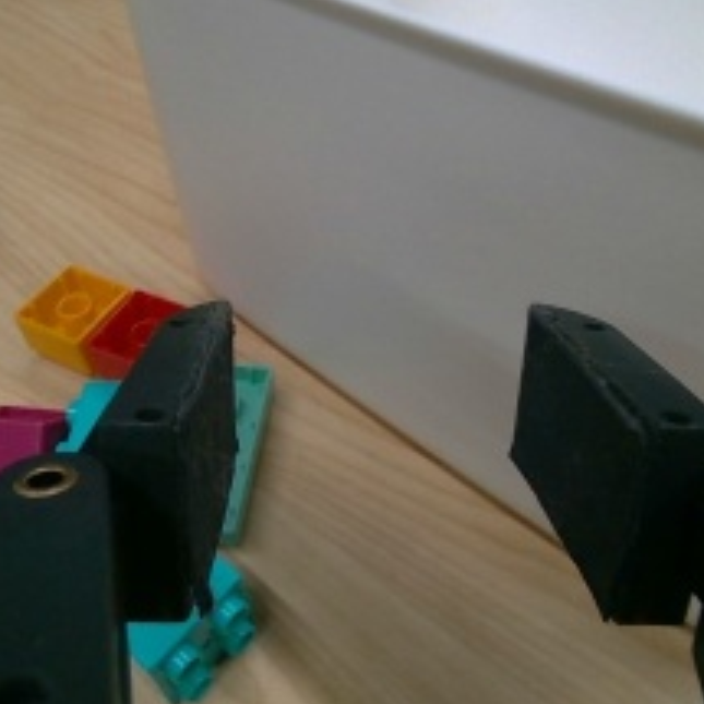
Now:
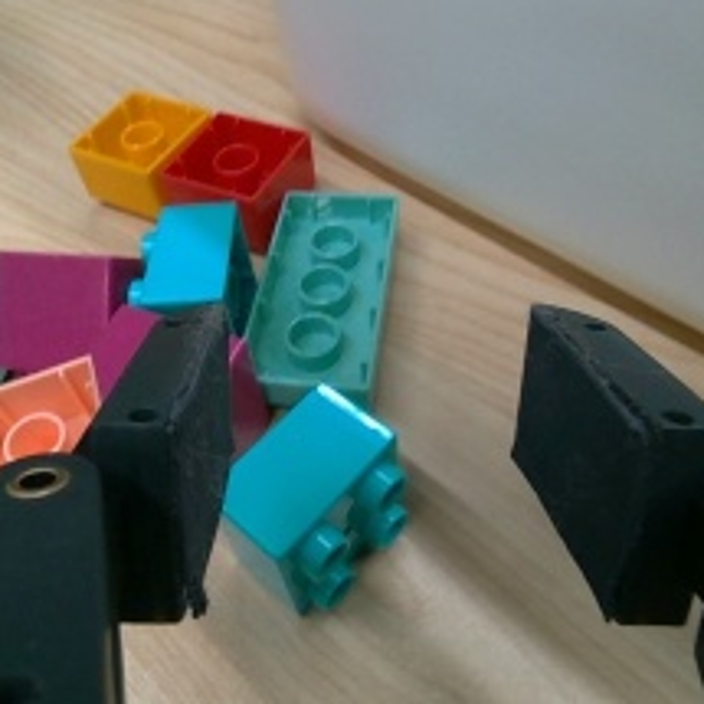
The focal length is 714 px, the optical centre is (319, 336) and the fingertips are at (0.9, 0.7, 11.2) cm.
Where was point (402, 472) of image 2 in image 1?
[245, 602]
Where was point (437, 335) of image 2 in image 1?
[295, 480]
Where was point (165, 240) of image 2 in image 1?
[86, 407]
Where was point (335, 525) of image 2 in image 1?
[195, 642]
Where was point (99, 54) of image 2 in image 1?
[45, 210]
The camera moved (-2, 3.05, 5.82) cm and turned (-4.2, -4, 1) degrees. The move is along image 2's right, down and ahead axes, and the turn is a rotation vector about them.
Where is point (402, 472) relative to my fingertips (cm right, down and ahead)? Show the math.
Match in image 1: (245, 602)
Lens distortion: small
Corrected for the turn = (245, 602) rotated by (4.2, 4, -1) degrees = (300, 544)
Disparity in x = 300 − 402 = -102 px
Pixels from centre = 300 − 319 = -19 px
Depth = (focal length × move right − pixels from centre × move ahead) / disparity = (714 × (-2) − (-19) × 5.82) / (-102) = (-1428 − (-110.58)) / (-102) = -1317.42 / (-102) = 12.9 cm
Right of the camera = (x − centre x) × depth / focal length = (402 − 319) × 12.9 / 714 = 1.5 cm
Down from the camera = (y − centre y) × depth / focal length = (472 − 336) × 12.9 / 714 = 2.5 cm
From the fingertips = (right, down, depth) − fingertips = (1.5, 2.5, 12.9) − (0.9, 0.7, 11.2) = (0.6, 1.8, 1.7) cm
Between the fingers? no
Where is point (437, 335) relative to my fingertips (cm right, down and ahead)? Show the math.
Match in image 1: (295, 480)
Lens distortion: small
Corrected for the turn = (295, 480) rotated by (4.2, 4, -1) degrees = (347, 426)
Disparity in y = 426 − 335 = 91 px
Pixels from centre = 426 − 336 = 90 px
Depth = (focal length × move down − pixels from centre × move ahead) / disparity = (714 × 3.05 − 90 × 5.82) / 91 = (2177.7 − 523.8) / 91 = 1653.9 / 91 = 18.2 cm
Right of the camera = (x − centre x) × depth / focal length = (437 − 319) × 18.2 / 714 = 3.0 cm
Down from the camera = (y − centre y) × depth / focal length = (335 − 336) × 18.2 / 714 = 0.0 cm
From the fingertips = (right, down, depth) − fingertips = (3.0, 0.0, 18.2) − (0.9, 0.7, 11.2) = (2.1, -0.7, 7.0) cm
Between the fingers? no
